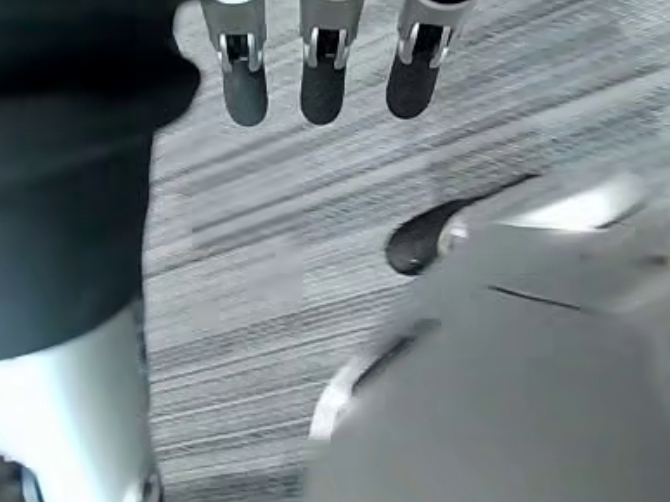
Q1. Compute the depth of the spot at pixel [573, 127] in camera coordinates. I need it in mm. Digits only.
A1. 539

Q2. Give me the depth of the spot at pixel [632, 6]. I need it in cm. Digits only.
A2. 52.6

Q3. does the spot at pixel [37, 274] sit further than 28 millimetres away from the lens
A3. Yes

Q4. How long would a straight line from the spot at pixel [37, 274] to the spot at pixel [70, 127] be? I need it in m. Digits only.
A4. 0.020

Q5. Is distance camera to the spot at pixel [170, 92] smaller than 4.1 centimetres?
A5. No

